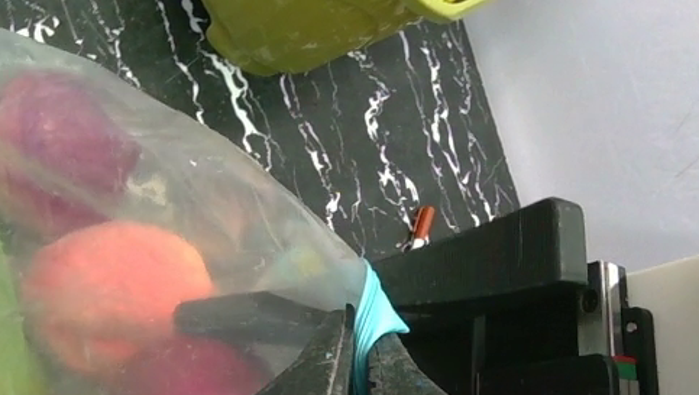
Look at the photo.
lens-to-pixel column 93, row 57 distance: 0.392 m.
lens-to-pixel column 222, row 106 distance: 0.460 m.
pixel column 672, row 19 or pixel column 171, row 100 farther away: Pixel column 672, row 19.
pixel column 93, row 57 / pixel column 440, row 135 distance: 0.381 m.
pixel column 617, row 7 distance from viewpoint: 0.707 m.
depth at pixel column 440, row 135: 0.676 m.
